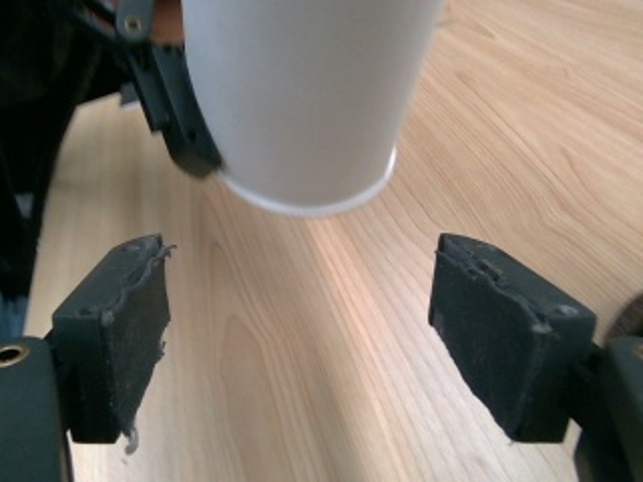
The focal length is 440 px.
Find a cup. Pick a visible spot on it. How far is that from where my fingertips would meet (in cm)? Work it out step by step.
Where the fingertips would meet: pixel (298, 266), depth ≈ 11.2 cm
Cup: pixel (302, 99), depth ≈ 10.4 cm
Ahead = object depth - fingertip depth = 10.4 - 11.2 = -0.8 cm
Right of the fingertips ≈ 0.0 cm
Down from the fingertips ≈ -4.0 cm
Distance = sqrt(ahead^2 + right^2 + down^2) = sqrt((-0.8)^2 + 0.0^2 + (-4.0)^2) = 4.1 cm
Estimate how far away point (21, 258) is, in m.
0.340
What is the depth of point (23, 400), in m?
0.058
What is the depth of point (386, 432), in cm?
18.4
